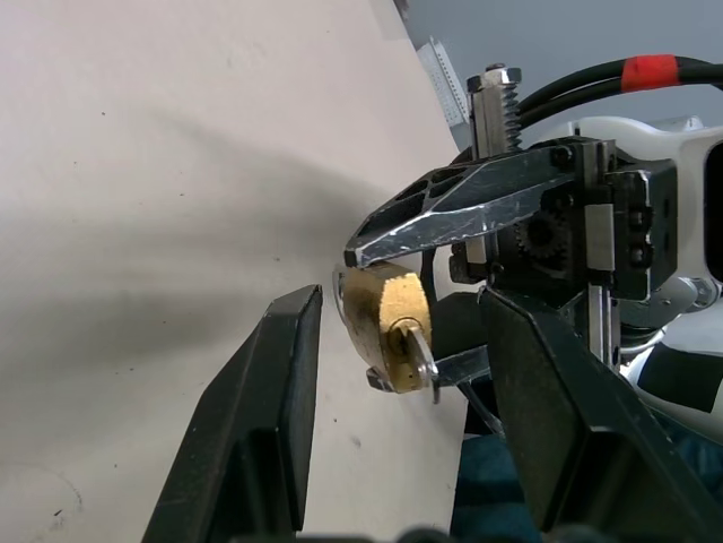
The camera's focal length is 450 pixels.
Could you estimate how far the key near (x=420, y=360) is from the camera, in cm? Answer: 9.1cm from the camera.
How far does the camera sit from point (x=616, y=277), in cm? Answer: It's 12.9cm away.
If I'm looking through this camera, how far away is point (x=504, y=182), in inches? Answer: Roughly 4.4in from the viewpoint.
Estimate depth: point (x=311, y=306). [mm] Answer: 96mm from the camera.
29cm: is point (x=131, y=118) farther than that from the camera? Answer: nope
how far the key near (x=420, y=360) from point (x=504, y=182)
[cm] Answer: They're about 5.2cm apart.
